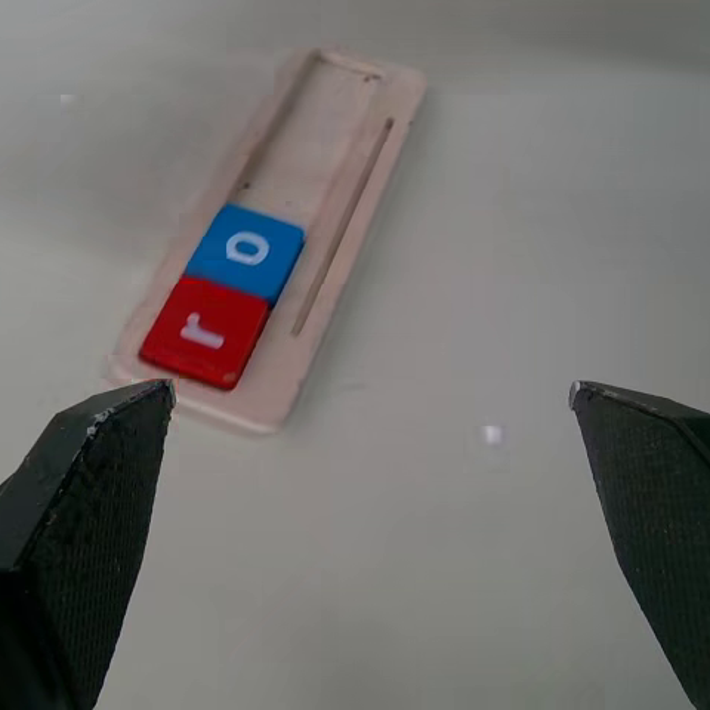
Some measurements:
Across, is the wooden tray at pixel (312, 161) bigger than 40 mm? Yes
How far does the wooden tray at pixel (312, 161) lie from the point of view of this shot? 21.6 cm
